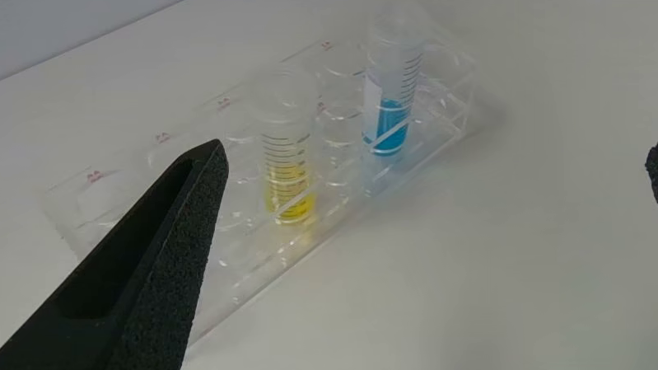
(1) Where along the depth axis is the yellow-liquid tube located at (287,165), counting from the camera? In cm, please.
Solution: It's 28.4cm away.
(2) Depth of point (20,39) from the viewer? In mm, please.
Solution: Estimated at 407mm.
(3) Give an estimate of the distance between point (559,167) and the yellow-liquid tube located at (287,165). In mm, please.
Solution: approx 204mm
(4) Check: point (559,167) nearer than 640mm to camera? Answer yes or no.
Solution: yes
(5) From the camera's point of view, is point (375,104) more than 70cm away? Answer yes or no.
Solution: no
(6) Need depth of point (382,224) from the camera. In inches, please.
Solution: 13.4in, roughly.
